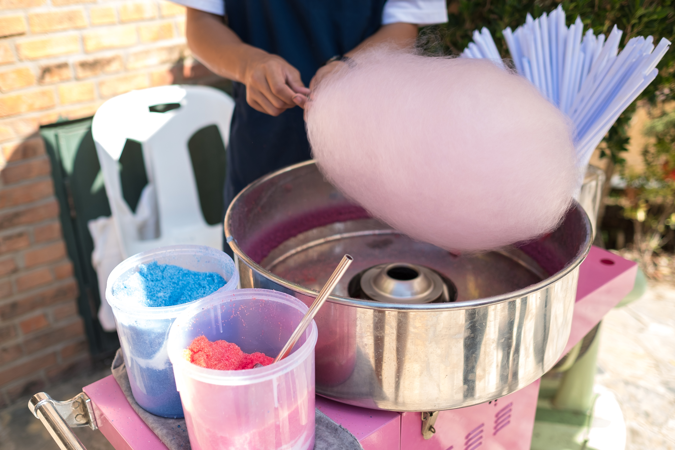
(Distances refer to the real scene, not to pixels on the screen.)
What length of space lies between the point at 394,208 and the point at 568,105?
1.23ft

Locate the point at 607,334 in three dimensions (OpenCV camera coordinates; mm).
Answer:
(1083, 437, 2059)

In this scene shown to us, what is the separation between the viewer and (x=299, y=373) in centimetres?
49

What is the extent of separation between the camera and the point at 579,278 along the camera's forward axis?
92 cm

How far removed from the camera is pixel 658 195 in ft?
7.70

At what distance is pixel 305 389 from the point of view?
51cm

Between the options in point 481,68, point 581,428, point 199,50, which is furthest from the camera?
point 581,428

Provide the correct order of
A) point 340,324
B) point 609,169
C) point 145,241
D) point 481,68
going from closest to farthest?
point 340,324, point 481,68, point 145,241, point 609,169

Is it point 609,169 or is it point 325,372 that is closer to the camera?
point 325,372

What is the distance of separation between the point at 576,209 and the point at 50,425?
0.73m

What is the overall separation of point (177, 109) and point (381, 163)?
117cm

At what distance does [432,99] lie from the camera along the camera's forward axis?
0.64m

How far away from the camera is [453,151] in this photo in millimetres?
621

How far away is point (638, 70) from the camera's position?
746 mm

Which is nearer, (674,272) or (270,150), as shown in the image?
(270,150)

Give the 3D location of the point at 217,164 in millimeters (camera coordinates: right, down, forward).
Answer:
(-443, -226, 1902)

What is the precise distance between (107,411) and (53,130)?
3.97 feet

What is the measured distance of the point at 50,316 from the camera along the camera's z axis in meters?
1.72

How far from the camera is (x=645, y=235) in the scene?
2.52m

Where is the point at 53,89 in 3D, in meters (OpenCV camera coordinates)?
(-0.85, -0.41, 1.53)

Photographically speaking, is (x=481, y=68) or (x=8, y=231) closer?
(x=481, y=68)

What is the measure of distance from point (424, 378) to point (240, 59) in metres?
0.64

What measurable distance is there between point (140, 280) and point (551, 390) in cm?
119
